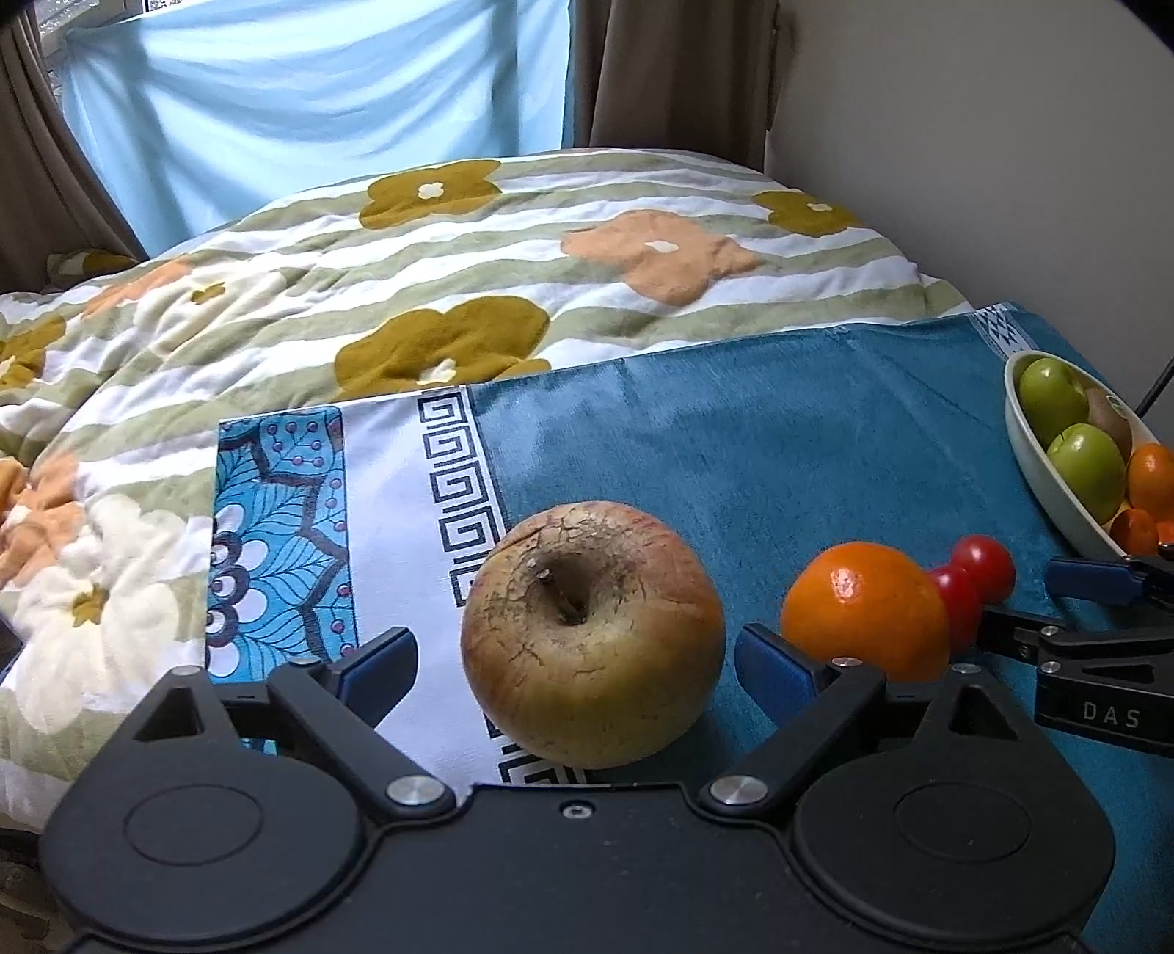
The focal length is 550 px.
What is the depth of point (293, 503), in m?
0.218
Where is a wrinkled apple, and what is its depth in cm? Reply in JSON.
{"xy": [591, 635], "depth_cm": 12.7}
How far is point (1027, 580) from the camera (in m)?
0.200
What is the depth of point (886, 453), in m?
0.250
